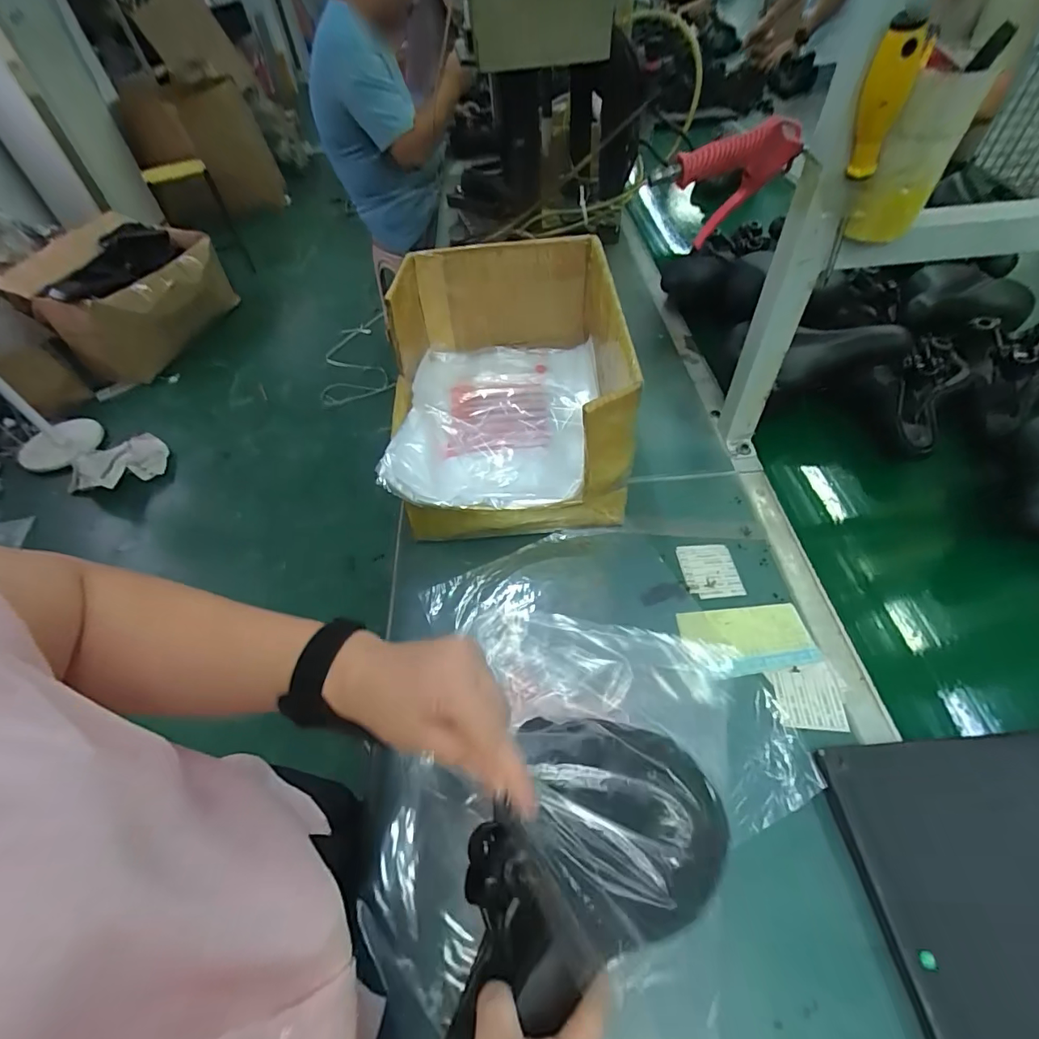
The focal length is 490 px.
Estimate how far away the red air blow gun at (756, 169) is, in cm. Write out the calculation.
Endpoints: (692, 244), (804, 143)
Physical size ≈ 16.4 cm
Apparent size = √((804 - 692)² + (244 - 143)²) = 151 px
Distance from the camera = focal length × physical size / apparent size = 490 × 16.4 / 151 = 53.2 cm
